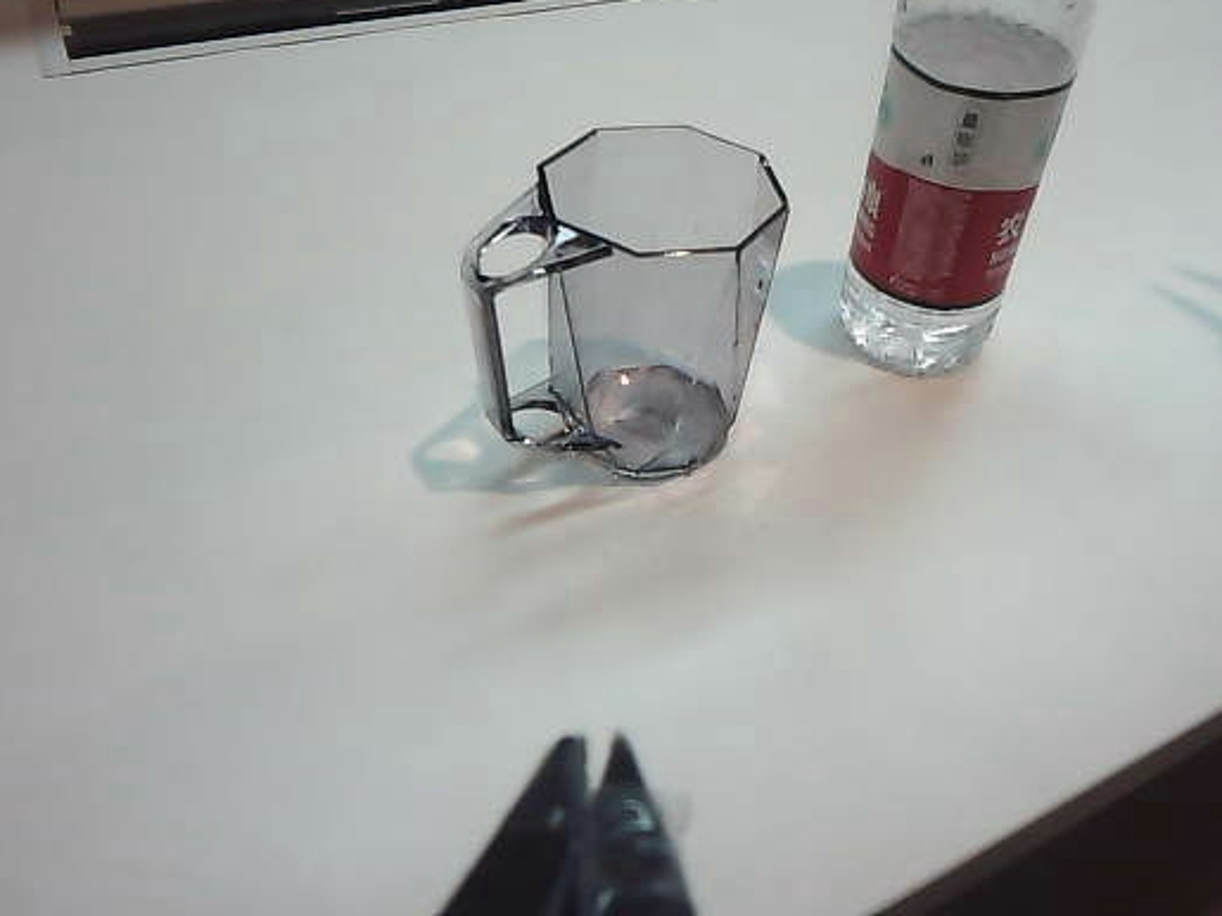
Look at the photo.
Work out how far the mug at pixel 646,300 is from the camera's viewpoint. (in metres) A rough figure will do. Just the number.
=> 0.33
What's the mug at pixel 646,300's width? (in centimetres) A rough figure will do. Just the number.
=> 10
